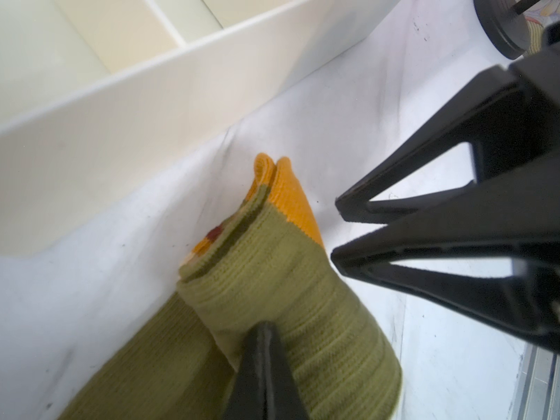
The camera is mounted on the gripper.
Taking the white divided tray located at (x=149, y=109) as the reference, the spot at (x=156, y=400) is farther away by 2.4 cm.
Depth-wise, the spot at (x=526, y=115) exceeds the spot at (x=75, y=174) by 2.5 cm.
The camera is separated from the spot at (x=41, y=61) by 9.5 cm.
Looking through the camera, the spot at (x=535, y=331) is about 8.2 cm away.
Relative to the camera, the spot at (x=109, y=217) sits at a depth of 9.8 cm.
